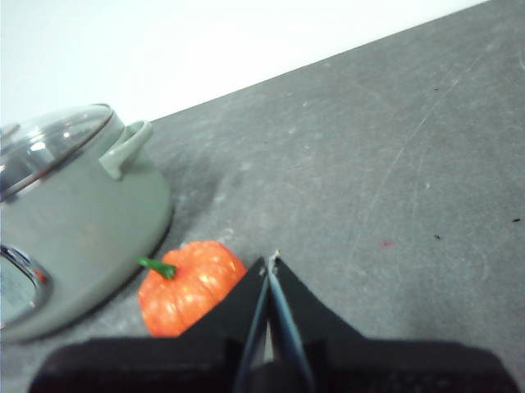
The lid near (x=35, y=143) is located 38.0 cm from the end effector's fingertips.
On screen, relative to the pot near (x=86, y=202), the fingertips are lower.
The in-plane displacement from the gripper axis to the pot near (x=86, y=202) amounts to 15.5 cm left and 4.8 cm down.
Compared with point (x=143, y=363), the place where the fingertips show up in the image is higher.
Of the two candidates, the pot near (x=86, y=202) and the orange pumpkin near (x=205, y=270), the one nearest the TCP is the orange pumpkin.
